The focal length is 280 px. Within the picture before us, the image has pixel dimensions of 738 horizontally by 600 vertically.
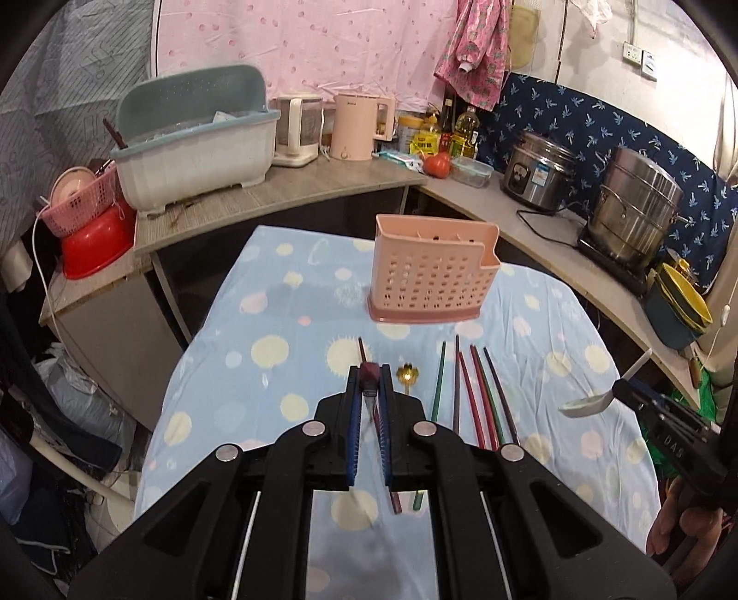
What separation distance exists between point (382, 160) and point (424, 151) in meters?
0.198

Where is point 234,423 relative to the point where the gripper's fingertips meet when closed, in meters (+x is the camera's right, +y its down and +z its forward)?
(-0.153, 0.105, 0.143)

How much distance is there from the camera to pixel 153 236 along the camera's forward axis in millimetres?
426

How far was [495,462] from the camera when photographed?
62 mm

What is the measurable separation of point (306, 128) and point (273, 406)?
756 mm

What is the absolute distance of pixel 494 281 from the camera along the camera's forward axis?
51.2cm

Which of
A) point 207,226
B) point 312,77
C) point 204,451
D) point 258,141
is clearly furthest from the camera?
point 312,77

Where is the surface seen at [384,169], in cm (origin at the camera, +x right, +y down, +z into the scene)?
(4.8, -40.4, 81.4)

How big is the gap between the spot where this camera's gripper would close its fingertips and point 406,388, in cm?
23.0

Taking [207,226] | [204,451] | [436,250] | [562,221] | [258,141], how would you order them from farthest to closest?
1. [562,221]
2. [258,141]
3. [207,226]
4. [436,250]
5. [204,451]

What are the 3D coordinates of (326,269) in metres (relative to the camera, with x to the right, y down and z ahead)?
(-0.075, -0.053, 0.496)

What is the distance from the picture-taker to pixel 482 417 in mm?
317

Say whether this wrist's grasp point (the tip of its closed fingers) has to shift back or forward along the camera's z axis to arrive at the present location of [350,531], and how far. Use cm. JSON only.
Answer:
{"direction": "forward", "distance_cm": 7.5}

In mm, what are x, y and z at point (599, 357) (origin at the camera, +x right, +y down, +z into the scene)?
(427, 106, 391)

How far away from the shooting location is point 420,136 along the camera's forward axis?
0.935 metres

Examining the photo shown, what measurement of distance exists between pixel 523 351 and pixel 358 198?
851 millimetres

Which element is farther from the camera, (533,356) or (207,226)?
(207,226)

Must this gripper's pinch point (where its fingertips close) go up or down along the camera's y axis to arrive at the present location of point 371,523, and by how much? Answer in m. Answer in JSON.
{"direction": "down", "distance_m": 0.185}

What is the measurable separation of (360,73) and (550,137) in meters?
0.737

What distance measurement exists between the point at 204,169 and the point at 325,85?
0.562m

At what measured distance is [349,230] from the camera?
117.0 cm

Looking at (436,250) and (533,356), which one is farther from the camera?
(533,356)

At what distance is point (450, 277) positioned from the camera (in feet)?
1.242

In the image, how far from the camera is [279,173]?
699 mm

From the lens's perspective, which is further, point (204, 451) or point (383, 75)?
point (383, 75)

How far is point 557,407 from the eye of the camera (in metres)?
0.323

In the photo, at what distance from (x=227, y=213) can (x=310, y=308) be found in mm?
283
